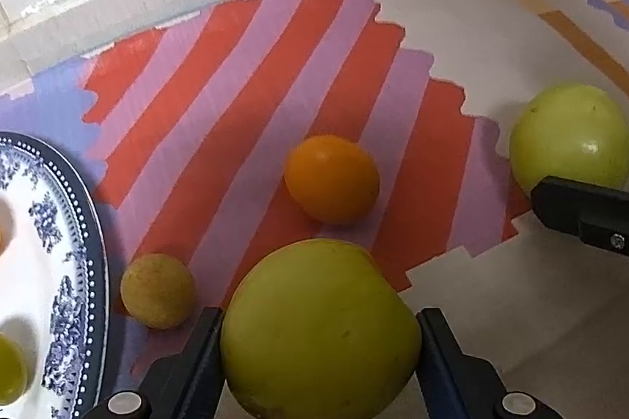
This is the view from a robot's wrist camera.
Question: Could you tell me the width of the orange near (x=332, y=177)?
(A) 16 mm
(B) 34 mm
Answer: B

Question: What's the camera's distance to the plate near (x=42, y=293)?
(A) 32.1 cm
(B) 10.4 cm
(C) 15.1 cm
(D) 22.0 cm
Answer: C

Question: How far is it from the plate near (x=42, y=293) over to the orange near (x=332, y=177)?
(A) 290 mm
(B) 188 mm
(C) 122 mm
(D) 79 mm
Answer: C

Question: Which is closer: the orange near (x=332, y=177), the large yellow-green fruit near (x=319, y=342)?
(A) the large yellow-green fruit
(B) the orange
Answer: A

